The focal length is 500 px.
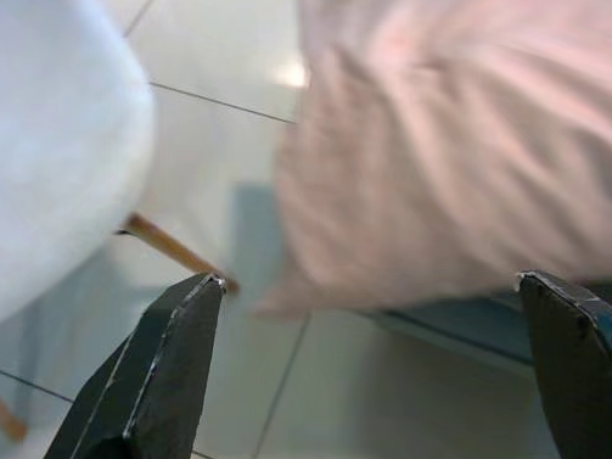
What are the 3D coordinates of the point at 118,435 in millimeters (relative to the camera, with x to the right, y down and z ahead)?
(-24, 27, 66)

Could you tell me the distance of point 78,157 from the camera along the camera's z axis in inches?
16.49

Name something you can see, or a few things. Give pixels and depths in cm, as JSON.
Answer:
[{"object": "wooden leg", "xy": [177, 252], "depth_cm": 64.9}]

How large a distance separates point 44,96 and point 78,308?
442mm

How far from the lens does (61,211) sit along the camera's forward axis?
0.404 m

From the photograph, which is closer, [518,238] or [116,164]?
[518,238]

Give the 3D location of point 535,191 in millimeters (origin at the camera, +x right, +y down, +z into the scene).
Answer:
(102, -17, 215)

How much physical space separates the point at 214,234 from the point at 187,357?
2.486 feet

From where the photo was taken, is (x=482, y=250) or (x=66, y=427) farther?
(x=482, y=250)

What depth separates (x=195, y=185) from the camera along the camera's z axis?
881 millimetres

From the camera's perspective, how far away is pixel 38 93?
1.427 feet

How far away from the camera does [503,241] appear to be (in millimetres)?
227

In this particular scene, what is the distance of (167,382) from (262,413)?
66.5 cm

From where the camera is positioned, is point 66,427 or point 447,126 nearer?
point 66,427

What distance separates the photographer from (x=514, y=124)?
21.5cm

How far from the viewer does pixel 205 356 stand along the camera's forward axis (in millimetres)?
100

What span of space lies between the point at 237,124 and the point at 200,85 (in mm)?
137

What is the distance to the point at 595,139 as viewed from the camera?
8.08 inches
